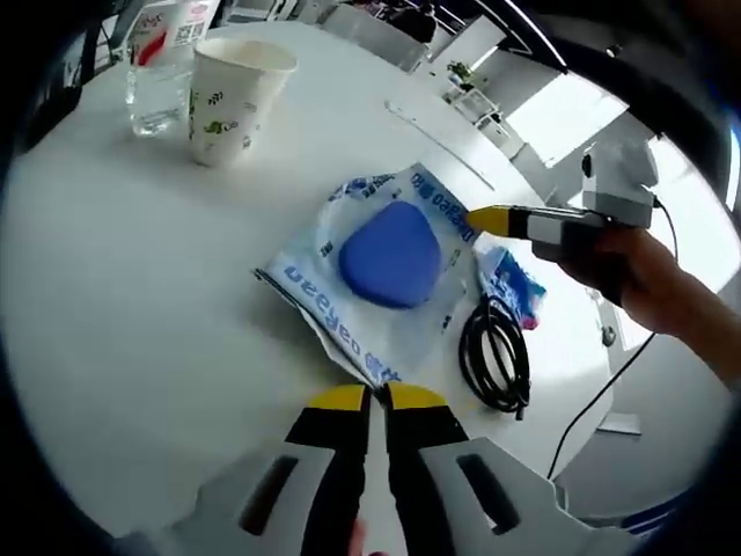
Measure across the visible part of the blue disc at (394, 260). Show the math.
Physical size: about 6.7 cm
Endpoints: (365, 225), (426, 299)
Apparent size = sqrt((426 - 365)^2 + (299 - 225)^2) = 96 px
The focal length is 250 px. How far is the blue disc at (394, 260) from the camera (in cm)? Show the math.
Depth = focal length * physical size / apparent size = 250 * 6.7 / 96 = 17.4 cm
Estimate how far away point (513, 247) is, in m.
0.37
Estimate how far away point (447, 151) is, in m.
0.40
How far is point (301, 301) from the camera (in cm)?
11.1
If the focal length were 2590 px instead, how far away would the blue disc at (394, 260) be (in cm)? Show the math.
Depth = focal length * physical size / apparent size = 2590 * 6.7 / 96 = 180.8 cm
